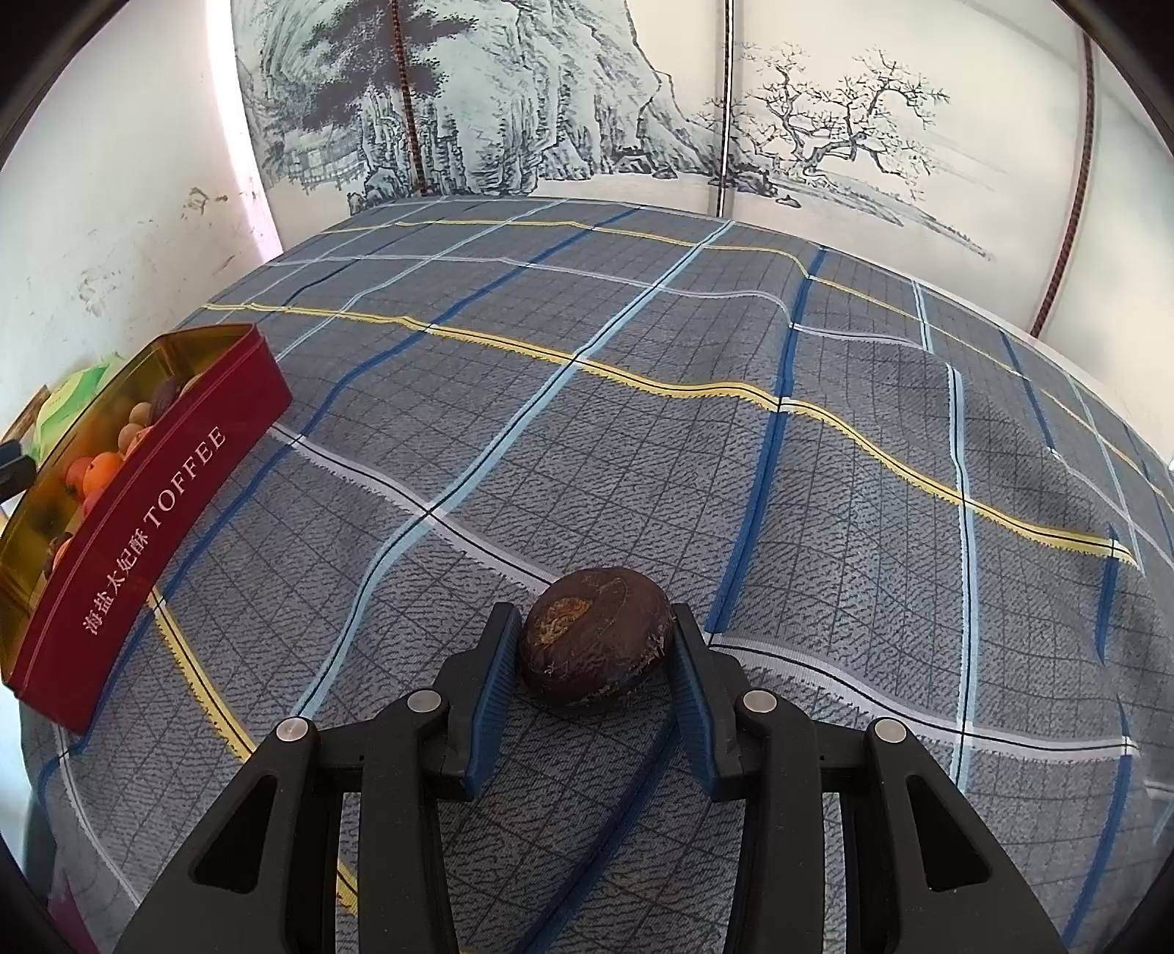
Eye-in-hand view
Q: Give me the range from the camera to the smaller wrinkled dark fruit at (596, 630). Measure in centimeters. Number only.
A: 10.2
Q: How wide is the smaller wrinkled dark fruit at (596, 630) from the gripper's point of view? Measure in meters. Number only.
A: 0.036
